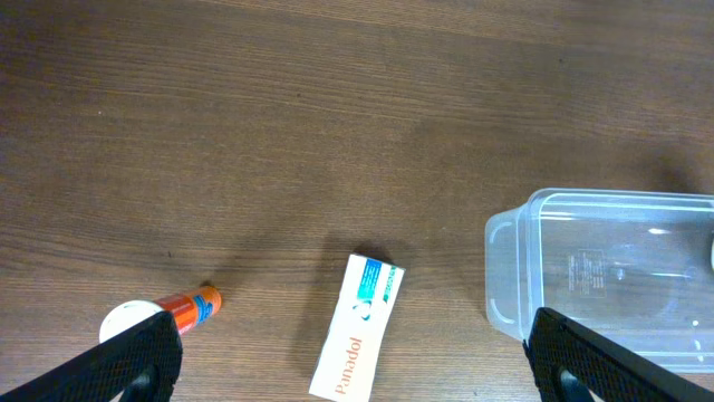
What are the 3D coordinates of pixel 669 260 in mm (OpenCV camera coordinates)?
(335, 64, 385)

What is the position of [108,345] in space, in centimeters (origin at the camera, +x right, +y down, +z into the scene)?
(-5.1, 2.9, 7.3)

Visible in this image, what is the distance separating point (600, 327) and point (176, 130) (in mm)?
464

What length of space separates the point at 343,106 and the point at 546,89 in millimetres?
229

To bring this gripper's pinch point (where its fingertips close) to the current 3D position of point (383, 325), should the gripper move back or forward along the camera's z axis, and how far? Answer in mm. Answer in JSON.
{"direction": "forward", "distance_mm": 217}

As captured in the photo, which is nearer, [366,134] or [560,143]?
[366,134]

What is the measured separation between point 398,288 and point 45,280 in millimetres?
313

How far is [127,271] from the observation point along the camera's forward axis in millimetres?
320

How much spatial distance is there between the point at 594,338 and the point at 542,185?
344 mm

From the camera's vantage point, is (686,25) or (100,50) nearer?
(100,50)

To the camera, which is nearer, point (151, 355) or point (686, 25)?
point (151, 355)

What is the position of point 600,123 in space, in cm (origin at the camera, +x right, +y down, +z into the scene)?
(27.2, -8.7, 40.3)

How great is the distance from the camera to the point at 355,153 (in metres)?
0.363

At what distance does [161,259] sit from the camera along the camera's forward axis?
325mm

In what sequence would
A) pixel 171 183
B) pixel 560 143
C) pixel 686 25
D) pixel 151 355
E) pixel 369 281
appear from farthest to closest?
pixel 686 25
pixel 560 143
pixel 171 183
pixel 369 281
pixel 151 355

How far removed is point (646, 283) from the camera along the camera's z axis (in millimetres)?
378

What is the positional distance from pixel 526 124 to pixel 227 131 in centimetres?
31.2

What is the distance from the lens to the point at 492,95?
15.43 inches

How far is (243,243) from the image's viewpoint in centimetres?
33.6

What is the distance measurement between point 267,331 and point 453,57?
13.30 inches

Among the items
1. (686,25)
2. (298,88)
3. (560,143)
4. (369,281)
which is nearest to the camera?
(369,281)

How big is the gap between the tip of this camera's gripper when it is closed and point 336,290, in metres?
0.250

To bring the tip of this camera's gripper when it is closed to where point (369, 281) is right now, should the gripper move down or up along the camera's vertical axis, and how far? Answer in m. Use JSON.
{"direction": "down", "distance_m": 0.036}

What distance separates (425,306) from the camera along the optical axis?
0.347 m

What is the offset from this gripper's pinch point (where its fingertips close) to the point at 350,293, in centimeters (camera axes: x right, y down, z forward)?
(-0.5, 4.5, 21.6)

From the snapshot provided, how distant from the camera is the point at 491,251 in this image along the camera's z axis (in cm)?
35.8

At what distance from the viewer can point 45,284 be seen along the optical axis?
0.311m
